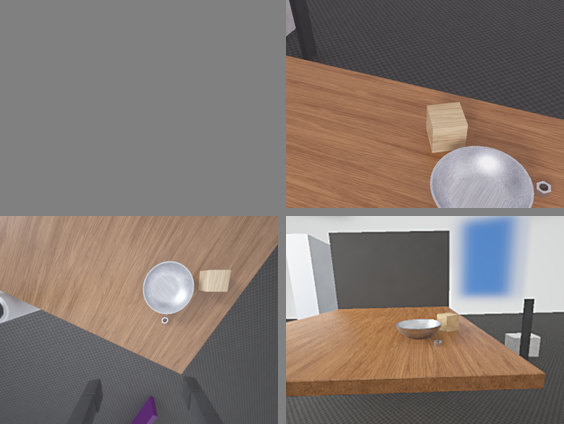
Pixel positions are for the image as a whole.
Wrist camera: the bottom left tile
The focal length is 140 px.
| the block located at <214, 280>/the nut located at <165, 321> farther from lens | the nut |
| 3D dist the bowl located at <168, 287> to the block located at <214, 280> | 11.6 centimetres |
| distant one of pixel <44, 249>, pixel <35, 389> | pixel <35, 389> |
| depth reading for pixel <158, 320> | 42.2 centimetres |
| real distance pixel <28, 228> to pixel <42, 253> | 5.9 centimetres |
